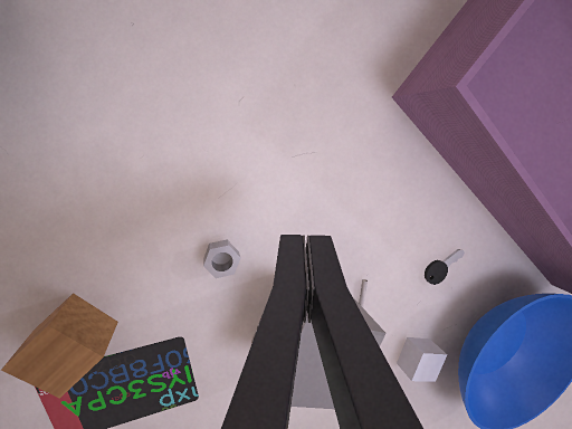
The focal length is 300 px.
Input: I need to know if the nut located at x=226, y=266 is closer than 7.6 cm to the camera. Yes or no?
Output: no
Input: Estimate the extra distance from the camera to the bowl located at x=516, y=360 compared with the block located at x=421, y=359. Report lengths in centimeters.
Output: about 5.8 cm
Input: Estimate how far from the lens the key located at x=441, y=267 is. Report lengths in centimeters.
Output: about 23.5 cm
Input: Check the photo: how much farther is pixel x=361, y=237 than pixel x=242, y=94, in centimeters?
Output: about 4.7 cm
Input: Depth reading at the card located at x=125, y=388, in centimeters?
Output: about 19.0 cm
